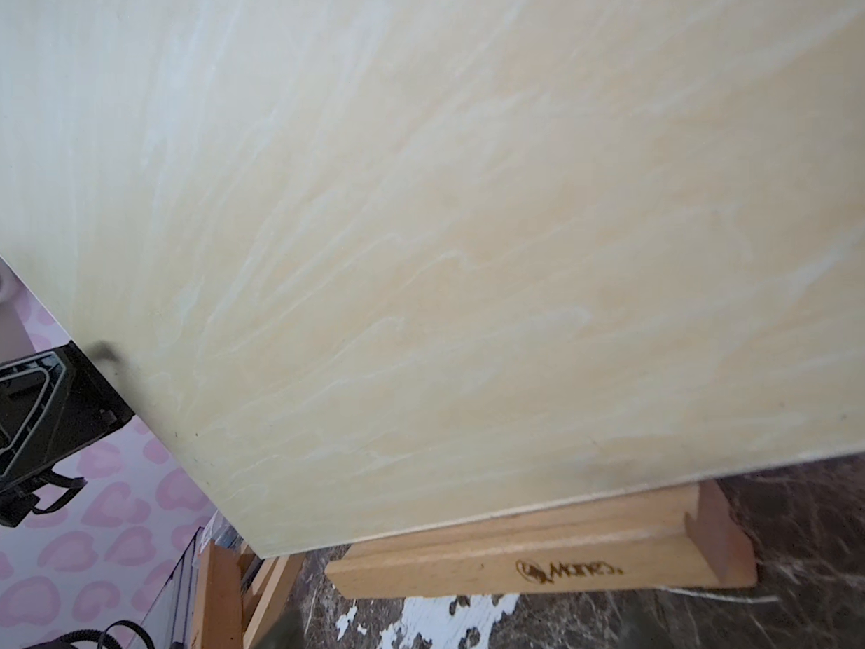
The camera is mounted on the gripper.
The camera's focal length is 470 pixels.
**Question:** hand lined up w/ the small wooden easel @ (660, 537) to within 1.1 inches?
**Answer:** No.

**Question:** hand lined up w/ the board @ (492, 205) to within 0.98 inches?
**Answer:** No.

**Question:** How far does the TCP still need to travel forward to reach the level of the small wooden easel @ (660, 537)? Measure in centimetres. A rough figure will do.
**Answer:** 2

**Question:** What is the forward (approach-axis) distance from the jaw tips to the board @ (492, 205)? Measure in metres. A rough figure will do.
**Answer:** 0.05

